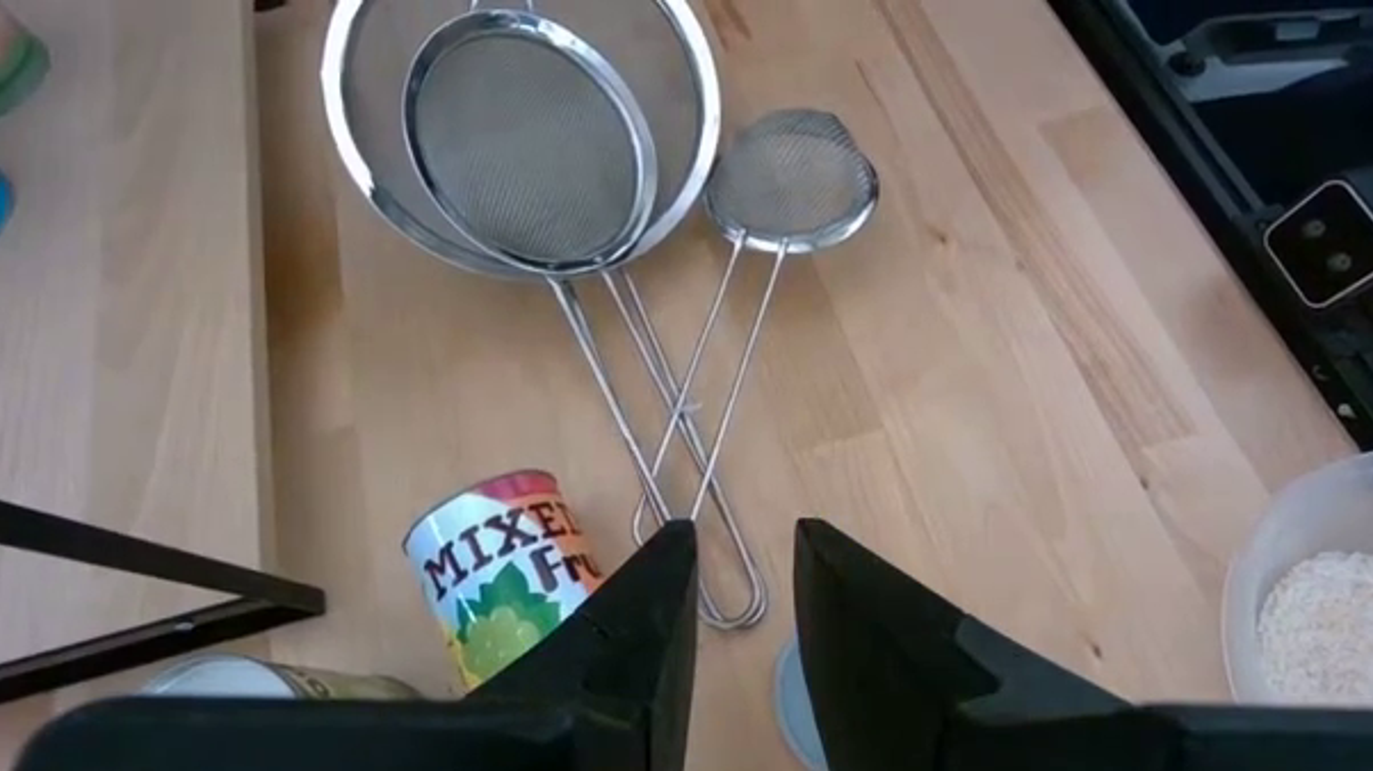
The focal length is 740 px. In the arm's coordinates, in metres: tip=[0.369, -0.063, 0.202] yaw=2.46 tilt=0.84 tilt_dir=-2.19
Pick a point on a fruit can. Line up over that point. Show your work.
Fruit can: at (496, 598)
Going straight down, the gripper lands at: (739, 711)
Offset right in the image ~ -0.082 m
Offset up in the image ~ 0.030 m
Image right, in the arm's axes = (cos(yaw), sin(yaw)) = (cos(2.46), sin(2.46)) = (-0.777, 0.630)
Image up, in the arm's axes = (-sin(yaw), cos(yaw)) = (-0.630, -0.777)
Move = offset right * image right + offset up * image up = -0.082 * (-0.777, 0.630) + 0.030 * (-0.630, -0.777) = (0.045, -0.075) m
Target = tip + move = (0.369, -0.063) + (0.045, -0.075) = (0.414, -0.138) m
Length of the move = sqrt(0.045**2 + (-0.075)**2) = 0.087 m
Lined up already (within 0.02 m)? 0.087 >= 0.02, so no
